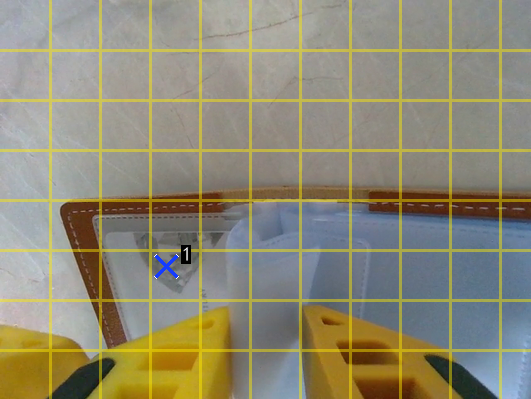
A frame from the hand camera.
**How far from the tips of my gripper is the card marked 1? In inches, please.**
1.7 in away.

